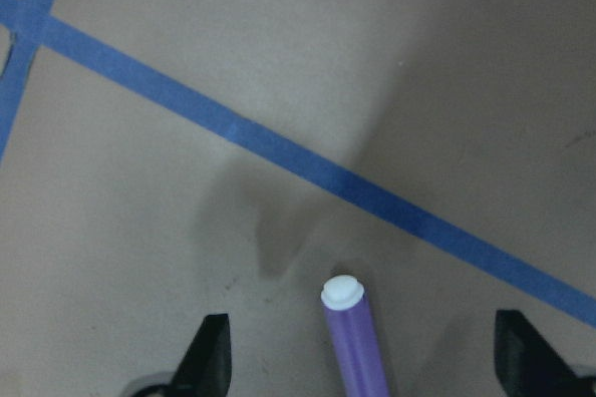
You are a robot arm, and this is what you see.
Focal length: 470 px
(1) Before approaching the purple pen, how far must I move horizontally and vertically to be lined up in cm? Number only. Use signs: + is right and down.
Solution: [-0.5, -0.7]
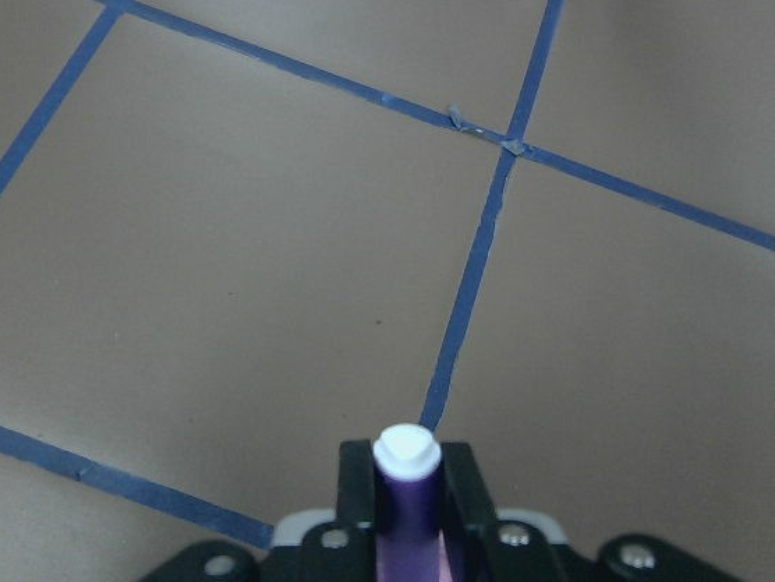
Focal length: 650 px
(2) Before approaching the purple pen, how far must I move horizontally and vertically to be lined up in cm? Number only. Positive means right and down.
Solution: [-0.1, -1.5]
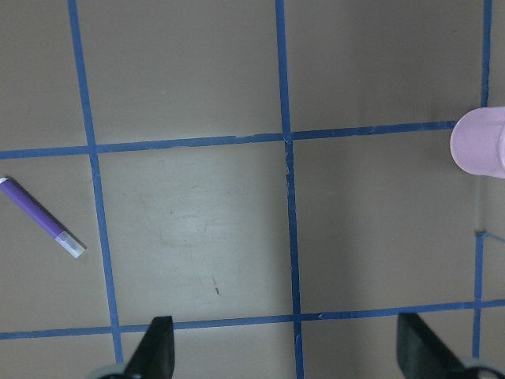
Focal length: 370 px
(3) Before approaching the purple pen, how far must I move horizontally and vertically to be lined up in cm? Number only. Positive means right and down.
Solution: [-31.5, -2.9]
